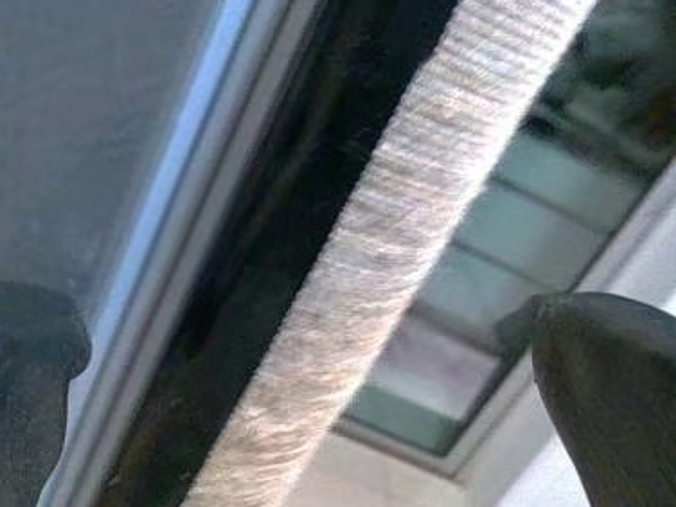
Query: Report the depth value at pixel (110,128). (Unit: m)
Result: 0.087 m.
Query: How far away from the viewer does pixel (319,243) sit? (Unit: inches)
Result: 3.5 in.
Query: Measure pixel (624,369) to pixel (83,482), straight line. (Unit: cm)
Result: 7.3 cm.
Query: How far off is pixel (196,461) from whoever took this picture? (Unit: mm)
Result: 104 mm.
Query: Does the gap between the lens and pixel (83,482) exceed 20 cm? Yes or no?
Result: No.
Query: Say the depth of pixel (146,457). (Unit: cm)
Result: 10.2 cm.
